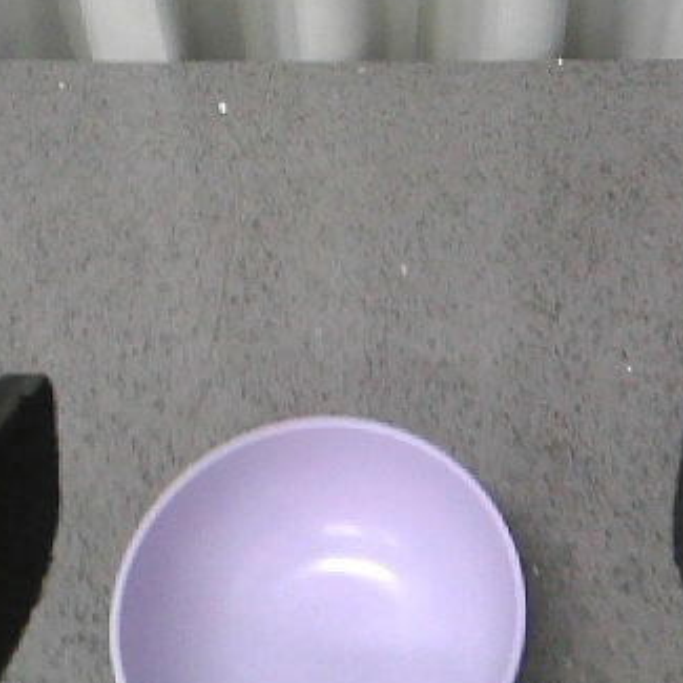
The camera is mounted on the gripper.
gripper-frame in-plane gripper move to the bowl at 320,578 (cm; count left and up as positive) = +1.9, -20.4
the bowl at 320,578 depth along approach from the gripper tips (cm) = 21.4
